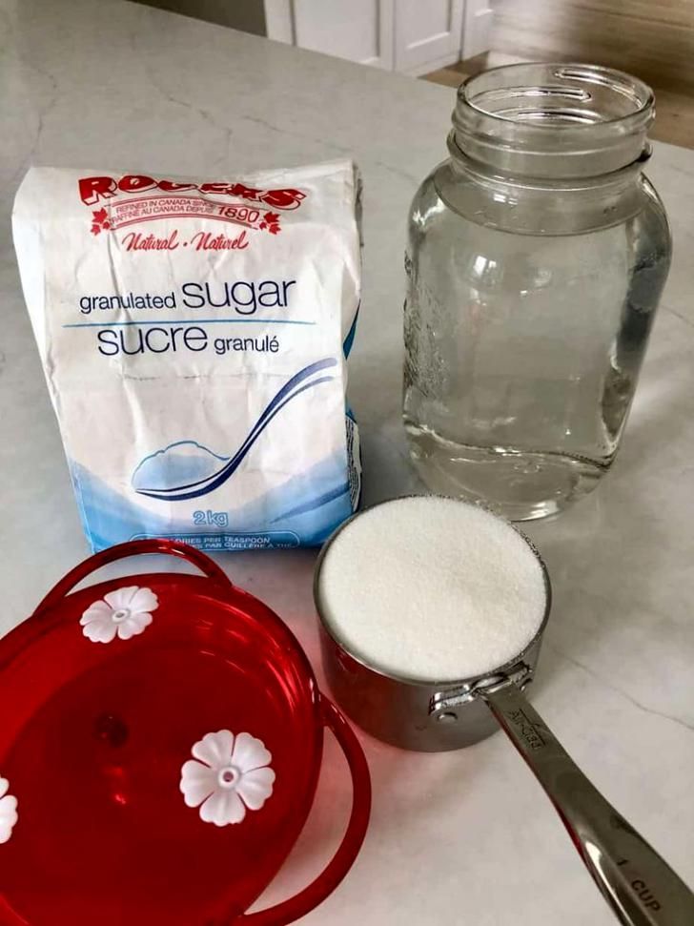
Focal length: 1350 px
### For a two-finger grasp, how wide is the white granulated sugar in cup (centimetres)? No need to be exact. Answer in a sentence.
The real width of the white granulated sugar in cup is roughly 8 cm.

### What's the actual width across the bag of granulated sugar @ (198, 348) (centimetres)? No need to be exact. Answer in a sentence.
For the bag of granulated sugar @ (198, 348), the width is 12 cm.

### What's the actual width across the empty glass jar @ (530, 285) (centimetres)? No need to be exact. Answer in a sentence.
The empty glass jar @ (530, 285) is roughly 10 cm across.

### In this picture, how far from the camera is the bag of granulated sugar @ (198, 348) (centimetres)? No need to be exact. Answer in a sentence.
From the lens, the bag of granulated sugar @ (198, 348) is about 49 cm away.

